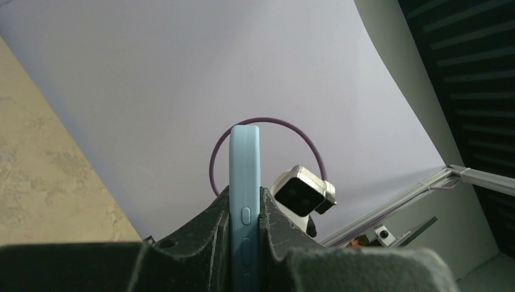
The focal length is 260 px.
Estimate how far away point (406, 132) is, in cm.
82.0
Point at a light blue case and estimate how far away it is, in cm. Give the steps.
Pixel: (243, 145)
Opposite edges: (229, 208), (259, 208)
Size in pixels = 259 - 229 = 30 px
Physical size ≈ 1.2 cm
Distance = focal length · physical size / size in pixels = 260 · 1.2 / 30 = 10.4 cm
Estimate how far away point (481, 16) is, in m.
1.76
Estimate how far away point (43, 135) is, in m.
0.61
